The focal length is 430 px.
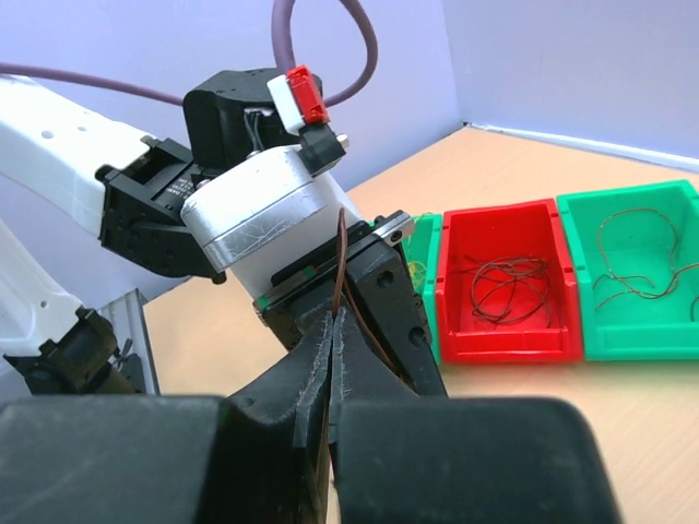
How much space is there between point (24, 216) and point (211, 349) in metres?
0.366

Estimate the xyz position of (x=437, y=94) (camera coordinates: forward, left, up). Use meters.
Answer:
(0.884, -0.176, 0.351)

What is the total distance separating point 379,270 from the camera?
17.6cm

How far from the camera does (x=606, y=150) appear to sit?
26.02 inches

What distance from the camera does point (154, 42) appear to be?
0.626 m

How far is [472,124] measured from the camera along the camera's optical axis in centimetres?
91.7

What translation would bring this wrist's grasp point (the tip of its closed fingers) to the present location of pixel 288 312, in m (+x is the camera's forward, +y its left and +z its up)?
(0.028, 0.021, 0.000)

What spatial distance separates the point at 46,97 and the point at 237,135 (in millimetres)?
149

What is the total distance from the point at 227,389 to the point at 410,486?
502mm

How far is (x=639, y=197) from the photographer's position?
0.428 metres

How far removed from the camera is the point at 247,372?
505mm

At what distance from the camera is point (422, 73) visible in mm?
850

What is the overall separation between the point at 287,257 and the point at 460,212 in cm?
35.2

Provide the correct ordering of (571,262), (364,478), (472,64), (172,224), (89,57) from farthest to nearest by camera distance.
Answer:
1. (472,64)
2. (89,57)
3. (571,262)
4. (172,224)
5. (364,478)

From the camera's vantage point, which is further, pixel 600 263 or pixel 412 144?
pixel 412 144

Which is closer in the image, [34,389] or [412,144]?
[34,389]

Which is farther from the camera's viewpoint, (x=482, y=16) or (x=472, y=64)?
(x=472, y=64)

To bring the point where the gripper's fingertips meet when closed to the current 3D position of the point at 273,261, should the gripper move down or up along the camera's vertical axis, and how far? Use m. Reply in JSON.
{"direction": "up", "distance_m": 0.021}

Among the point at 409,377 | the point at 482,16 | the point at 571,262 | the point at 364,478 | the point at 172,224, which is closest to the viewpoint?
the point at 364,478

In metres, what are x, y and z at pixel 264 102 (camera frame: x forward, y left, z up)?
(0.201, 0.041, 0.076)

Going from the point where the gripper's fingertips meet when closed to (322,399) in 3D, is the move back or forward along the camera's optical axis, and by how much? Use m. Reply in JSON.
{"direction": "back", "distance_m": 0.069}

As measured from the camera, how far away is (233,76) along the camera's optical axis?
225mm

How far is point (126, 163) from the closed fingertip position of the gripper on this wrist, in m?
0.189

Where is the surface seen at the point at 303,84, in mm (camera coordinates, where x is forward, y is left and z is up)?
(145, 16, 61)

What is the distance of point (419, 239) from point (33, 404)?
0.484 meters

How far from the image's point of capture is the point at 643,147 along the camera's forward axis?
2.045 ft

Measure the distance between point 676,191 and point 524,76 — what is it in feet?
1.369
